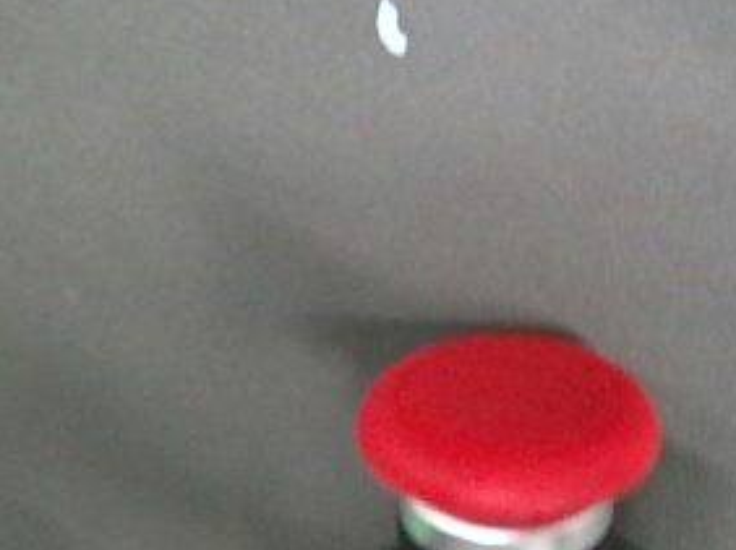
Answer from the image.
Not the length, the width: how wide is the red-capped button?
About 3.8 cm.
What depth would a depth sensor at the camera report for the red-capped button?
About 12.4 cm.
